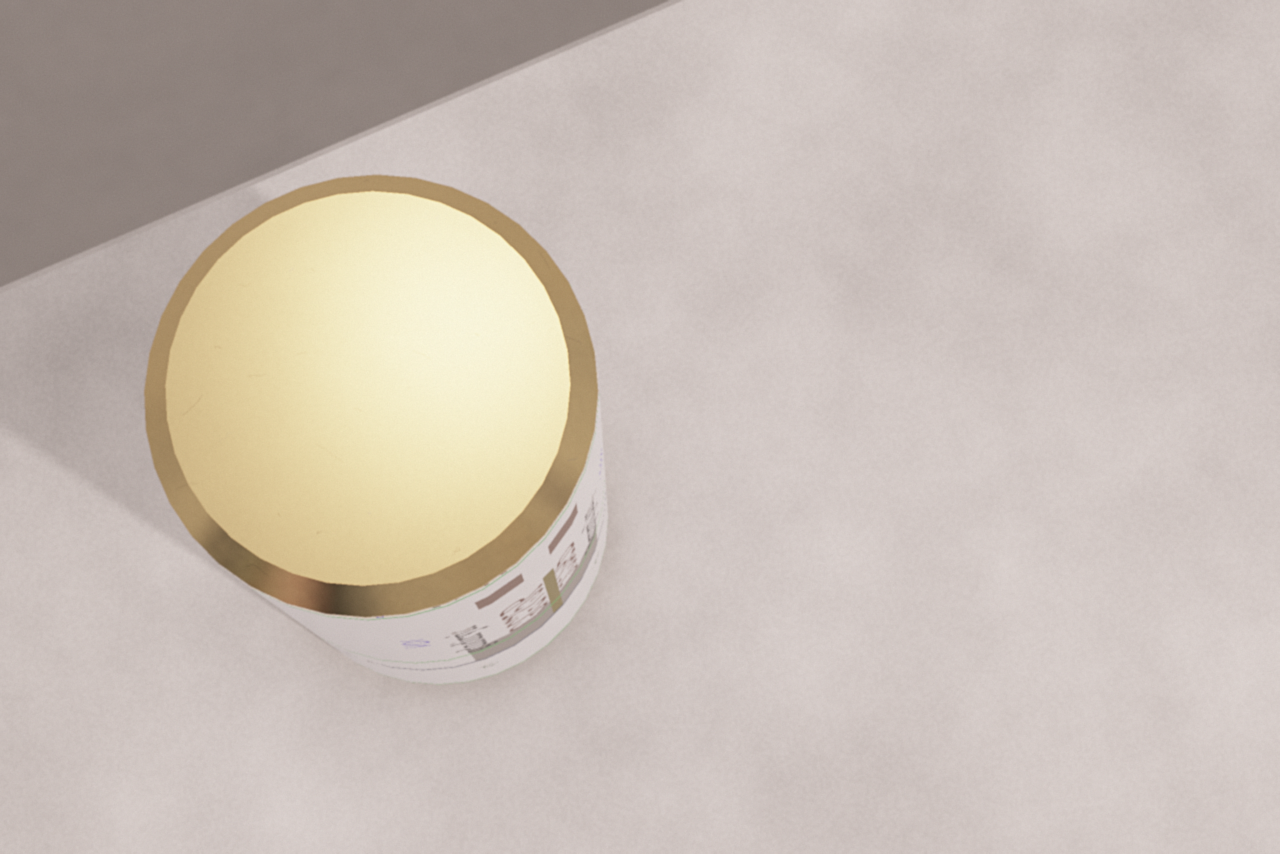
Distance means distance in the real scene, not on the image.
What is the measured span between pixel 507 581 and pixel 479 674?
9.6 cm

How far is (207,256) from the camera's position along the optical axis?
0.30 m

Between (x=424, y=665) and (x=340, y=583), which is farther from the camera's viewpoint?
(x=424, y=665)

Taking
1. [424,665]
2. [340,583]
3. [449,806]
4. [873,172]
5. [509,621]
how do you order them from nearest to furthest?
[340,583]
[509,621]
[424,665]
[449,806]
[873,172]

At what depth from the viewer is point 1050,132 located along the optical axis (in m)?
0.43

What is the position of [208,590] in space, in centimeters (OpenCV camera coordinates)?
(-8.6, 3.3, 41.2)

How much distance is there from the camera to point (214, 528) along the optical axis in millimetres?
292

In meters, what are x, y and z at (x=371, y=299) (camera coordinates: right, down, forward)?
(-0.039, -0.018, 0.299)

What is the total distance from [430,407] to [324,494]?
19 mm

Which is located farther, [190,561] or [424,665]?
[190,561]

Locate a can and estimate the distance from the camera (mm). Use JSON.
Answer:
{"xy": [387, 424], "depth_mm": 295}

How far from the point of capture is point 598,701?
0.41 metres

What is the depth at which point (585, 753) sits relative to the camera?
0.41 metres

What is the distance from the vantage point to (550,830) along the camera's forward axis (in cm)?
40.3

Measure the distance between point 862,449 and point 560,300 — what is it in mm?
133

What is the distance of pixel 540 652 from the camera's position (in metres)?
0.41

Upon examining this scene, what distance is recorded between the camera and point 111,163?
0.84 metres
